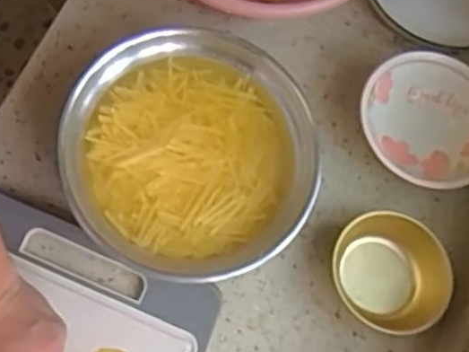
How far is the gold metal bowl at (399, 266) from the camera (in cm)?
69.3
